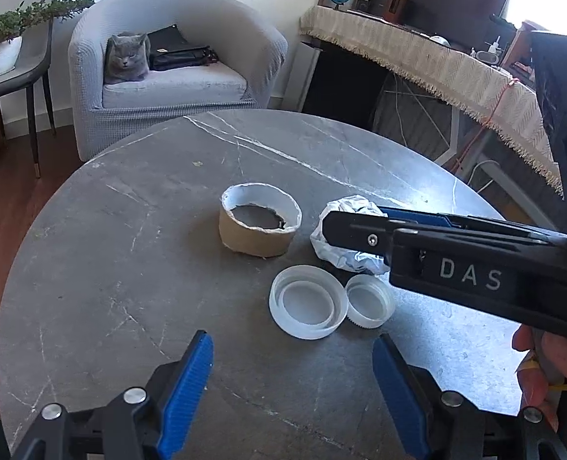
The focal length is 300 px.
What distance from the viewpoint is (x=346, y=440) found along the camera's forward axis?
0.351 ft

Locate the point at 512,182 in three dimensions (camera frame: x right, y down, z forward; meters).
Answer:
(0.830, -0.199, 0.865)

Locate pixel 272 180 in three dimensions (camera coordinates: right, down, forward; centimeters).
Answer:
(-0.8, -3.9, 23.6)

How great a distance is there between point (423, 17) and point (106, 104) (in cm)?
152.4

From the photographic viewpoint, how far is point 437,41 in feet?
2.738

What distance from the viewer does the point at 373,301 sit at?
16.9 cm

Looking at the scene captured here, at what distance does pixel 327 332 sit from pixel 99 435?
11.2 cm

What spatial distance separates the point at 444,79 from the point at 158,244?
1.002 metres

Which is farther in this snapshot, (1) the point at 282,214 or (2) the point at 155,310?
(1) the point at 282,214

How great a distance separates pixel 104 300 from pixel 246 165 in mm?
154

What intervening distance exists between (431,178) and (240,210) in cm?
24.7

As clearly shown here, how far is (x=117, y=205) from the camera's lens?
178 mm

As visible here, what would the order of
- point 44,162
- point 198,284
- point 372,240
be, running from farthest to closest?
point 44,162 > point 198,284 > point 372,240

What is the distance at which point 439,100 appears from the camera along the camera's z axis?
126.3 cm

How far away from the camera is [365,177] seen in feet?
0.918

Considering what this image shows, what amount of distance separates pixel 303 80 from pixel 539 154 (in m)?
1.158

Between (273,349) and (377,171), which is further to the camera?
(377,171)

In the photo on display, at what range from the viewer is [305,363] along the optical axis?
0.132m

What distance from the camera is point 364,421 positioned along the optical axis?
0.377ft

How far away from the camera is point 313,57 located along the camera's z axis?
4.293 ft

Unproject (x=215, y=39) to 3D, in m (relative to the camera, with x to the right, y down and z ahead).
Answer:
(-0.274, -0.780, 1.026)

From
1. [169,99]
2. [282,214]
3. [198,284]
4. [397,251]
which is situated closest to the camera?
[397,251]

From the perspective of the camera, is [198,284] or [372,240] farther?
[198,284]
